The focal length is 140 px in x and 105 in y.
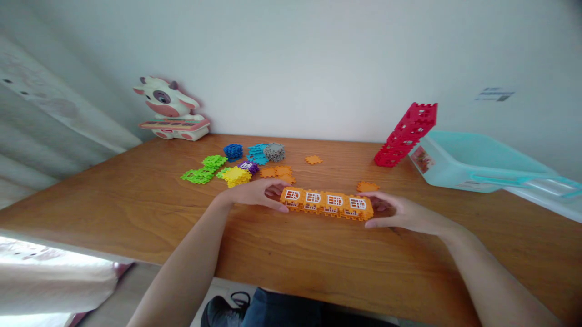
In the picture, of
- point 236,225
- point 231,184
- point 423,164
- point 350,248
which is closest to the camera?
point 350,248

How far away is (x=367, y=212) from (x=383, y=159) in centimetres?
27.1

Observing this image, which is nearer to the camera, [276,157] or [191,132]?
[276,157]

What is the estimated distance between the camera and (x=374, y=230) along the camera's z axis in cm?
30.3

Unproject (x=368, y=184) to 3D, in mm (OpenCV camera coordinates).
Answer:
(235, 98, 407)

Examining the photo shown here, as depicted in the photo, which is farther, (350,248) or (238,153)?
(238,153)

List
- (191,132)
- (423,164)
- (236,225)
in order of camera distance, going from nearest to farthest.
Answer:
(236,225), (423,164), (191,132)

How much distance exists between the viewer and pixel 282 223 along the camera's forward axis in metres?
0.323

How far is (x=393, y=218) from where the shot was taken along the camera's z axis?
0.846 ft

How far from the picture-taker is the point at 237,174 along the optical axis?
0.375 metres

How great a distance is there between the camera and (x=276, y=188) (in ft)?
1.298

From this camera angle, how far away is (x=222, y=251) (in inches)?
10.73

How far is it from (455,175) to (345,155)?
0.284 m

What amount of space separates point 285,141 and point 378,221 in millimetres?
503

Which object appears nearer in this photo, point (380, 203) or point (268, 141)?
point (380, 203)

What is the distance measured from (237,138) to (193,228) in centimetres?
55.3

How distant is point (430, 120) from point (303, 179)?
37.6cm

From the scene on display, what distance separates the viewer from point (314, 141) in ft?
2.109

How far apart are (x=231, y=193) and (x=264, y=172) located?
7.40 inches

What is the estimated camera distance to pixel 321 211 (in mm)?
339

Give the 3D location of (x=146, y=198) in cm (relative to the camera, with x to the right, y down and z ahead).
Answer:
(-38.8, 14.2, 38.8)

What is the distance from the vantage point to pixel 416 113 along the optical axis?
1.156ft

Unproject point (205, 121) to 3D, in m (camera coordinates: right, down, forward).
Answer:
(-0.363, -0.221, 0.632)
